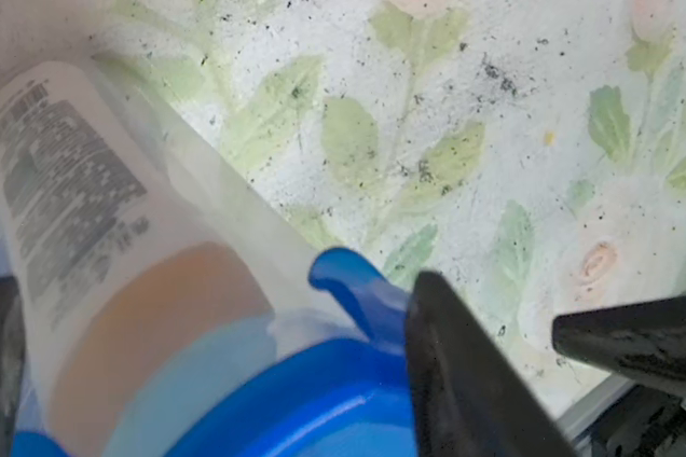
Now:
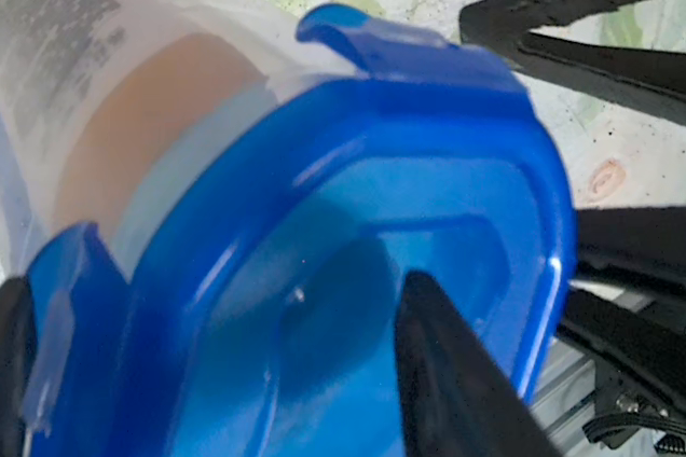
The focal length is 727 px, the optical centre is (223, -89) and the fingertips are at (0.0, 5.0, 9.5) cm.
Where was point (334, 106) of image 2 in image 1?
[338, 368]
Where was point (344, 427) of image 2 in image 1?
out of view
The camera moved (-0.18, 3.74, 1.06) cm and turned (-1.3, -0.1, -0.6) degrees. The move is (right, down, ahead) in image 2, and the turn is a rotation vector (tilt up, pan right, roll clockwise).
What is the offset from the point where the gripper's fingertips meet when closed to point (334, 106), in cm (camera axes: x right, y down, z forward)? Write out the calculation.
In image 1: (338, 368)
Lens distortion: small
Without the rotation = (338, 368) rotated by (1.3, 0.1, 0.6) degrees = (333, 347)
Shift in y = 347 - 106 = 241 px
Pixels from centre = 347 - (-89) = 436 px
Depth = (focal length × move down - pixels from centre × move ahead) / shift = (727 × 3.74 - 436 × 1.06) / 241 = (2718.98 - 462.16) / 241 = 2256.82 / 241 = 9.4 cm
Right of the camera = (x - centre x) × depth / focal length = (334 - 223) × 9.4 / 727 = 1.4 cm
Down from the camera = (y - centre y) × depth / focal length = (106 - (-89)) × 9.4 / 727 = 2.5 cm
Offset = (right, down, depth) - fingertips = (1.4, 2.5, 9.4) - (0.0, 5.0, 9.5) = (1.4, -2.5, -0.1) cm
Between the fingers? no
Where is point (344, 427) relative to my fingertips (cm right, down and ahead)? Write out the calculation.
In image 1: out of view, so can't triangulate
Depth ≈ 10.3 cm
Right of the camera ≈ 1.7 cm
Down from the camera ≈ 6.9 cm
Offset = (right, down, depth) - fingertips = (1.7, 6.9, 10.3) - (0.0, 5.0, 9.5) = (1.7, 1.9, 0.8) cm
Between the fingers? no
